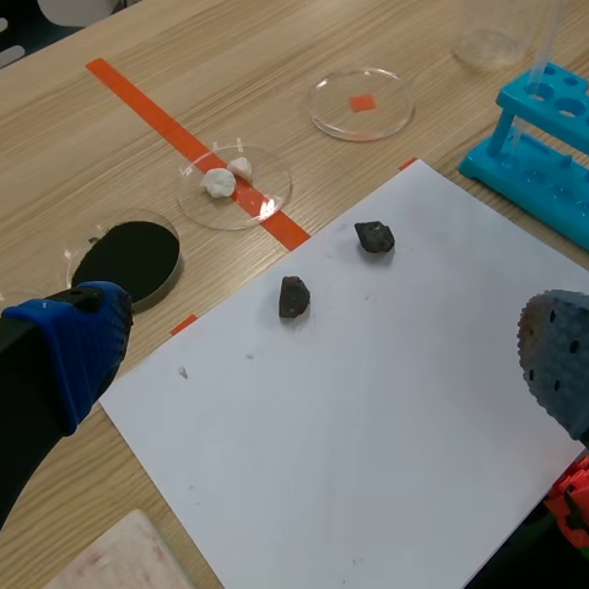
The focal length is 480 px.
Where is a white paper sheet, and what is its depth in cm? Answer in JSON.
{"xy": [366, 444], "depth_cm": 27.2}
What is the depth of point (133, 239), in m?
0.359
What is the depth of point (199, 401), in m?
0.293
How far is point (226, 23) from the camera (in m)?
0.503
